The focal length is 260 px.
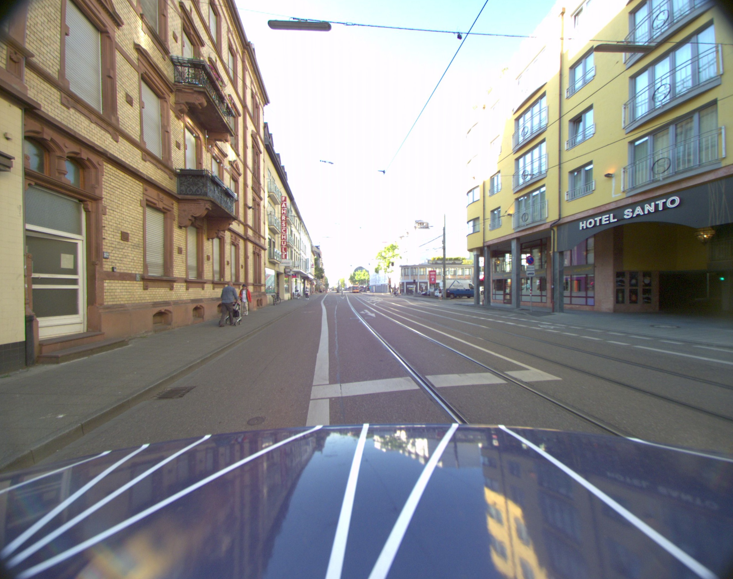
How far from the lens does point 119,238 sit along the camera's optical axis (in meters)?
6.75

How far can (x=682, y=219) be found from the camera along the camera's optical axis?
377 inches

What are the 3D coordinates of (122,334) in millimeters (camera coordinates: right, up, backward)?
(-6227, -1146, -6711)

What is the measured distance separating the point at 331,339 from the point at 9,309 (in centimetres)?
658

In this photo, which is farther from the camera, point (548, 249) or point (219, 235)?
point (548, 249)

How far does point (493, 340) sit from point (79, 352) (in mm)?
10321

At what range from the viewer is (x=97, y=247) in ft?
20.0

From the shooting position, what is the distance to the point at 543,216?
15729mm

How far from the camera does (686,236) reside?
579 inches

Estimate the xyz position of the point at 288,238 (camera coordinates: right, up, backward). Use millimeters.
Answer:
(-9135, 5873, -30697)

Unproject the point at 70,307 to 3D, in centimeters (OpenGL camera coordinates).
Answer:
(-649, -41, -577)

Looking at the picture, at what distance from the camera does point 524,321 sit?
515 inches

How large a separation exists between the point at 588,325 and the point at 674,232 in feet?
32.9

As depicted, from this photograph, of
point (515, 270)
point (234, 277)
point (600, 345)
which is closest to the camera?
point (600, 345)

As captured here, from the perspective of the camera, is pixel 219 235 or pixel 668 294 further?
pixel 668 294

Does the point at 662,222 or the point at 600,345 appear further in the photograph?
the point at 662,222

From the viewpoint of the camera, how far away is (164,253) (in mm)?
8675

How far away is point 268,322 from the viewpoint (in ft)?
41.7

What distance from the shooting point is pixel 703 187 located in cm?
909

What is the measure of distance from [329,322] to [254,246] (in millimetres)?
9056

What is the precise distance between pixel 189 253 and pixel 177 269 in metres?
1.47

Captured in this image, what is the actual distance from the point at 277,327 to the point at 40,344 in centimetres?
717

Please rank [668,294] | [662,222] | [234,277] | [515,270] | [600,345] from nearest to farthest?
[600,345] → [662,222] → [234,277] → [515,270] → [668,294]
